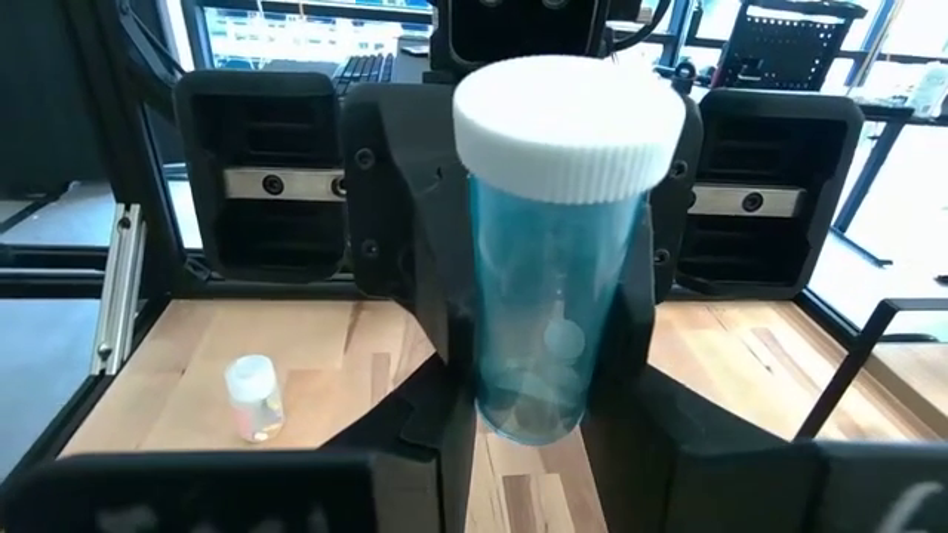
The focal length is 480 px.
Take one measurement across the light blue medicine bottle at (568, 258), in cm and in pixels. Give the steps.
Physical span ≈ 6.9 cm
Edges: (568, 57), (568, 431)
Span in pixels = 431 - 57 = 374 px
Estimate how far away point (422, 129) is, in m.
0.116
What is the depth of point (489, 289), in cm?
8.0
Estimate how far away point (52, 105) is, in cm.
237.0
